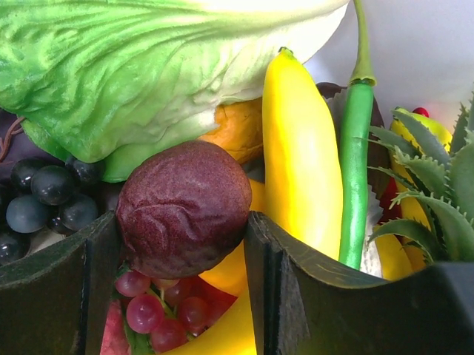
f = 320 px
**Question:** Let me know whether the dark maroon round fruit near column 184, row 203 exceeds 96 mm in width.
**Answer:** no

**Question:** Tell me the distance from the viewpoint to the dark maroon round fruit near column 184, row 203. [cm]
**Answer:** about 12.2 cm

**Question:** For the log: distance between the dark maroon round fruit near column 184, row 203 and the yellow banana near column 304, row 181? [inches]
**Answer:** about 2.0 in

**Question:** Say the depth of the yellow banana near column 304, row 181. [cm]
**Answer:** about 13.1 cm

